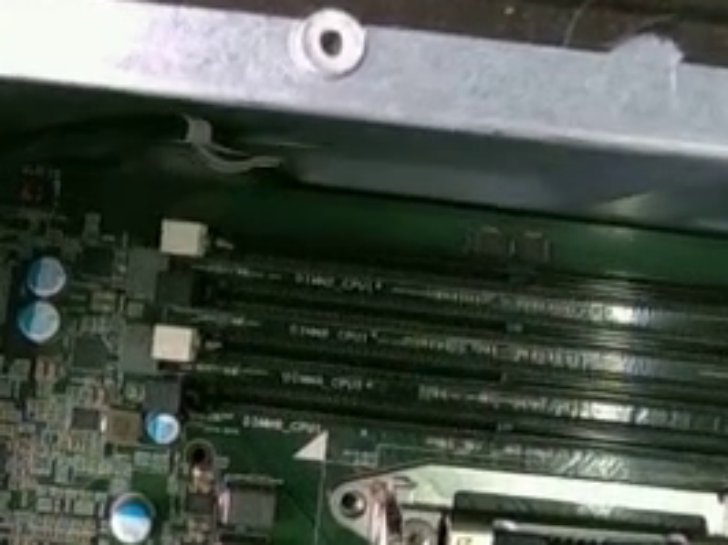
**Question:** I'm trying to tell which is farther from the camera, the point at (598,151) or the point at (234,447).
**Answer:** point at (234,447)

**Question:** Looking at this photo, is the point at (403,206) or the point at (584,94) farther from where the picture was taken?
**Answer:** point at (403,206)

**Question:** The point at (365,258) is how far from the camera? [meters] Number only.
**Answer:** 0.229

**Question:** How far does the camera sit from the point at (712,250)? [meters] Number only.
**Answer:** 0.241

**Question:** Estimate the camera's range to the point at (483,524). [meters] Number only.
**Answer:** 0.227

**Question:** Please give distance of the point at (598,151) from the point at (712,250). [meters] Number only.
**Answer:** 0.166

